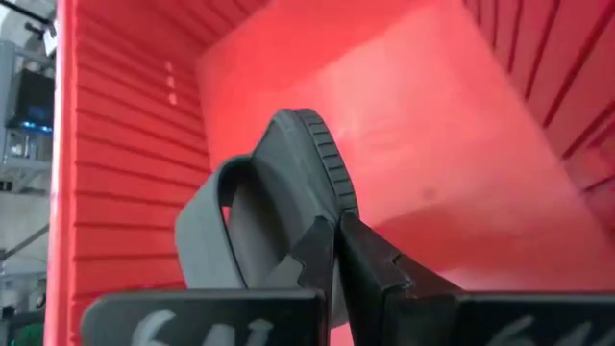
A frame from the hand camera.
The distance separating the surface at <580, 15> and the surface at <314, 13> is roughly 0.35 m.
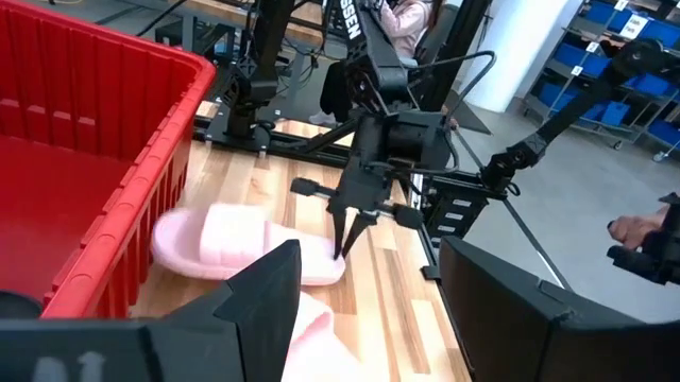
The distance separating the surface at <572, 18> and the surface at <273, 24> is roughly 5.54 m.
